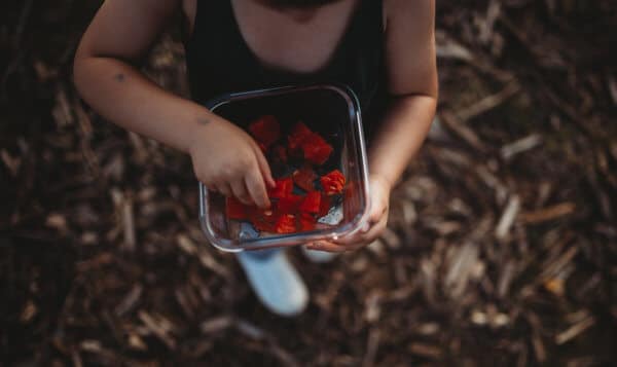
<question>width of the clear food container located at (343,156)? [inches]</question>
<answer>around 6.8 in</answer>
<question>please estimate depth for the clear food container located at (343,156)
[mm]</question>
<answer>around 597 mm</answer>
